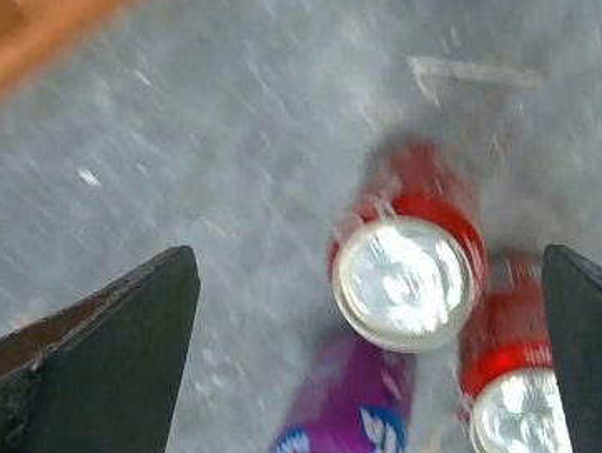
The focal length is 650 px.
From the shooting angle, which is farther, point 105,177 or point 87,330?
point 105,177

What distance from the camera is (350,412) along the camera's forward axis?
313 mm

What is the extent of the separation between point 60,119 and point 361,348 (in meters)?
0.217

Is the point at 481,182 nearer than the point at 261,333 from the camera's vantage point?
Yes

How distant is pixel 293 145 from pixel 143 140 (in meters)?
0.088

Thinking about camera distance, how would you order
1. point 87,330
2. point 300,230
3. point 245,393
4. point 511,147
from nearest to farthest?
point 87,330 → point 511,147 → point 300,230 → point 245,393

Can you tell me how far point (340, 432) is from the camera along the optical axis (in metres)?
0.301

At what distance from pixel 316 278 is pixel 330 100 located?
0.346 ft

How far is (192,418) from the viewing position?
0.441 m

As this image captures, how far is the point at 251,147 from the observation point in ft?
1.202

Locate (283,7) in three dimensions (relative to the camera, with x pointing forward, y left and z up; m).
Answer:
(0.335, 0.009, 0.115)

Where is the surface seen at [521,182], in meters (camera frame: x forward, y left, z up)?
(0.338, -0.118, 0.023)

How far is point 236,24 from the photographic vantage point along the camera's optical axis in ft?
1.129

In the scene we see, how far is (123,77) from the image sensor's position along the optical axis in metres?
0.370

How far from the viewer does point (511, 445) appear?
0.865 ft

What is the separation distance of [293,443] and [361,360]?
0.070 m

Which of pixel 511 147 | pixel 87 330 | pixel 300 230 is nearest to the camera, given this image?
pixel 87 330

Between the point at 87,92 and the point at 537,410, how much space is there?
0.289 m

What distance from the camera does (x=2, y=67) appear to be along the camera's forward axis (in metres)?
0.331

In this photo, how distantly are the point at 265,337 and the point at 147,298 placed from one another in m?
0.291

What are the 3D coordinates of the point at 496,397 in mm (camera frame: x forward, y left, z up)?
(258, -78, -68)

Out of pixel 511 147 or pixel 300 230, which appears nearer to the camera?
pixel 511 147

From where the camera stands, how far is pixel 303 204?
37.1cm
